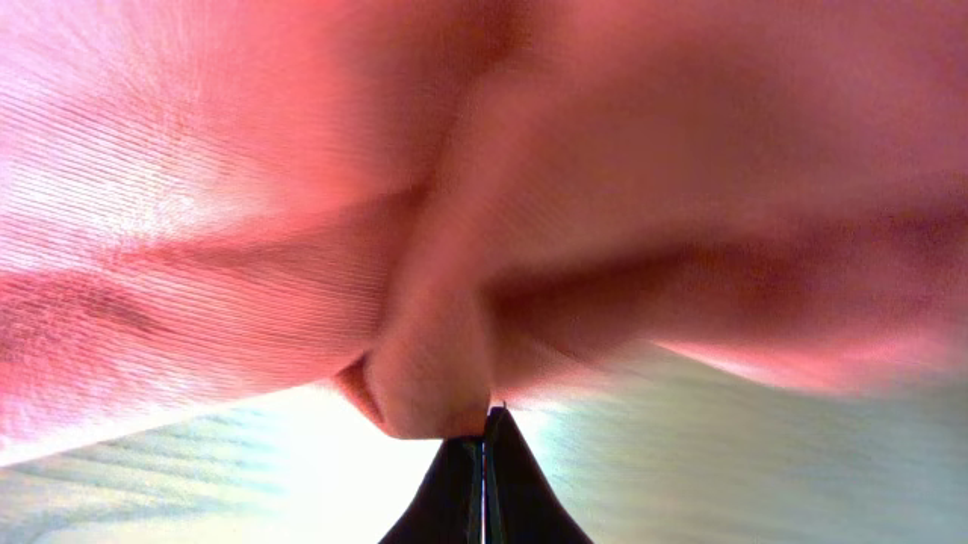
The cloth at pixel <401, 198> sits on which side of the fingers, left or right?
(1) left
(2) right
(1)
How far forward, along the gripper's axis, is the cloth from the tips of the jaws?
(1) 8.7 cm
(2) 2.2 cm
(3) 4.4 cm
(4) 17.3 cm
(3)
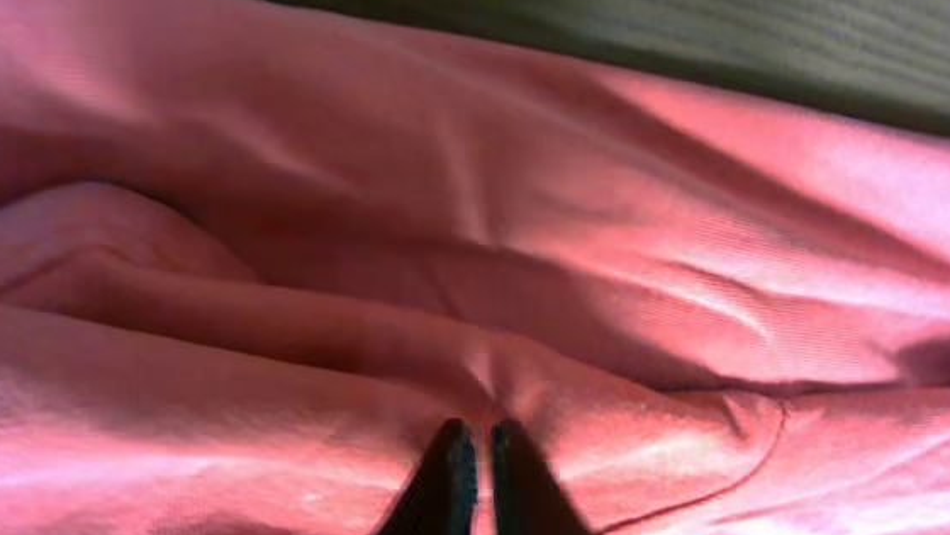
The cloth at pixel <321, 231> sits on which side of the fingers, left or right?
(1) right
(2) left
(2)
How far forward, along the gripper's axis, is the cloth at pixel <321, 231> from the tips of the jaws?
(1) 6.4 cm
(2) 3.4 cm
(2)
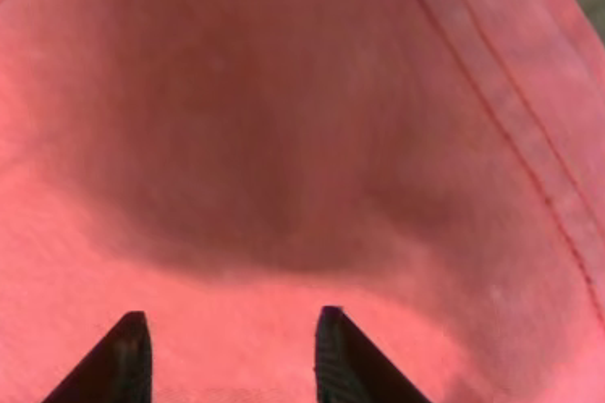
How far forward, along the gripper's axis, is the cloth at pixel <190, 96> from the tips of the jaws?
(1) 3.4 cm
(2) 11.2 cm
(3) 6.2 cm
(1)
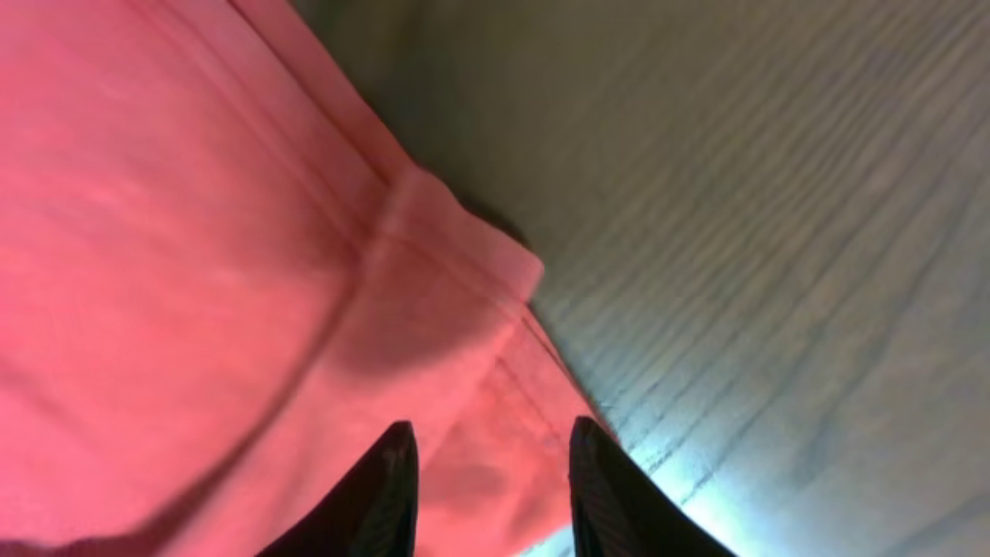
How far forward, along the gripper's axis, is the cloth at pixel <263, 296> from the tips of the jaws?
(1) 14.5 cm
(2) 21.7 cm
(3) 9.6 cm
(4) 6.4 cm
(4)
